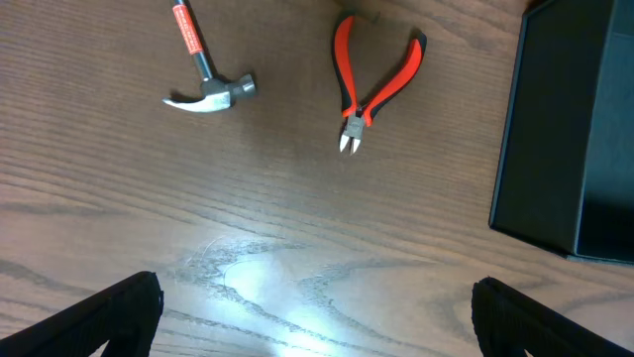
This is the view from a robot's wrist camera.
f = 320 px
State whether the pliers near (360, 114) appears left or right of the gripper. right
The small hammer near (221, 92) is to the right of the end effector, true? no
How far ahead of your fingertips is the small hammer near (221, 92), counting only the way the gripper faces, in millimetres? 165
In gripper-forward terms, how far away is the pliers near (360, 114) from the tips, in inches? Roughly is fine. 7
